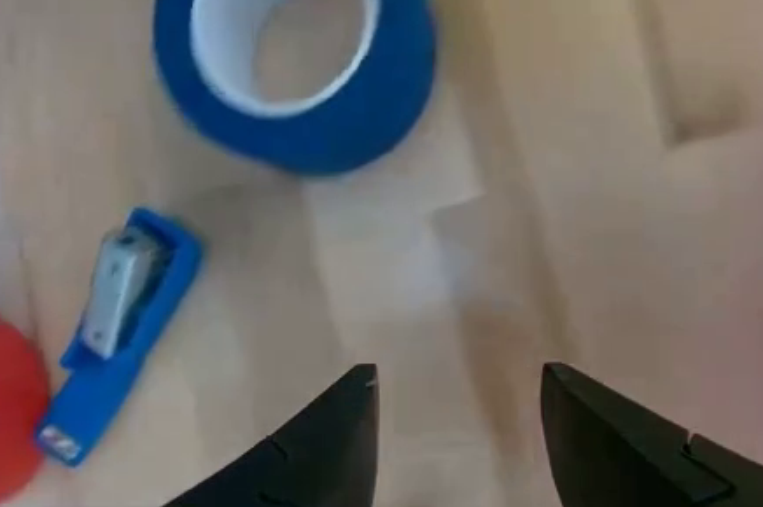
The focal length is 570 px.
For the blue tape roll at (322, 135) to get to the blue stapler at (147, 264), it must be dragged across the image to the left.
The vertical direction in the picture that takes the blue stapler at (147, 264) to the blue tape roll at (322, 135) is up.
